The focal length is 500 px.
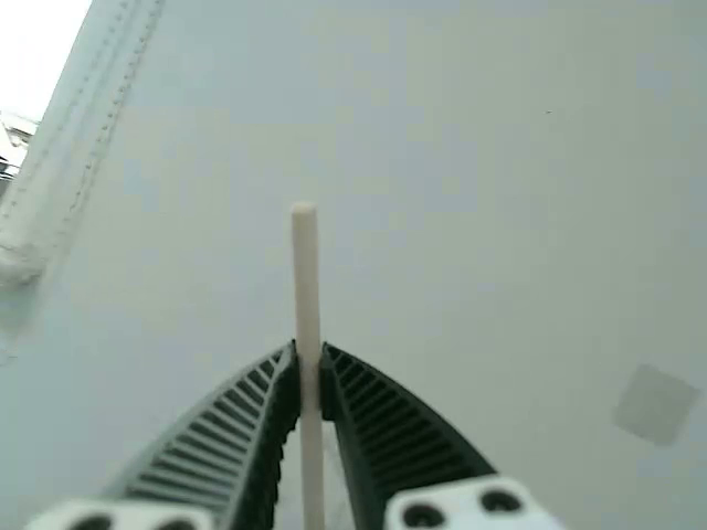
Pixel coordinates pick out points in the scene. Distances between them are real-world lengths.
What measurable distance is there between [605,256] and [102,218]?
48.1 centimetres

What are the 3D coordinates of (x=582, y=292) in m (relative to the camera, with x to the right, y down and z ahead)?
(0.207, 0.021, 0.449)

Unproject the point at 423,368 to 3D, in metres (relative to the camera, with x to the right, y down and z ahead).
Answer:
(0.067, 0.093, 0.463)

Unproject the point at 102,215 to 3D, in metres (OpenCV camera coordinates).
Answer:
(-0.250, -0.053, 0.500)

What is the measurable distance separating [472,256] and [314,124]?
7.73 inches

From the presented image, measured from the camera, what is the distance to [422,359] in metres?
0.463

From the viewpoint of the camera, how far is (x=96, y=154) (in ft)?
1.644

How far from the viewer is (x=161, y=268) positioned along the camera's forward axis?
492 millimetres

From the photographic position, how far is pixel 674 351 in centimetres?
44.2

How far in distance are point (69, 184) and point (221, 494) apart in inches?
20.26

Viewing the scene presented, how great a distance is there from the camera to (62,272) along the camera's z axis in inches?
19.84

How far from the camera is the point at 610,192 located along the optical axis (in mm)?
448

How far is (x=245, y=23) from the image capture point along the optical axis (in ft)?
1.603

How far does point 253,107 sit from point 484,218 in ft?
0.806

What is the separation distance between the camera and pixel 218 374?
48.4 cm

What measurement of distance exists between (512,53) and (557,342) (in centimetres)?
26.8

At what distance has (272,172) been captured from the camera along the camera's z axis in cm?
48.3

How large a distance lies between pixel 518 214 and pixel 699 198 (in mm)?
156
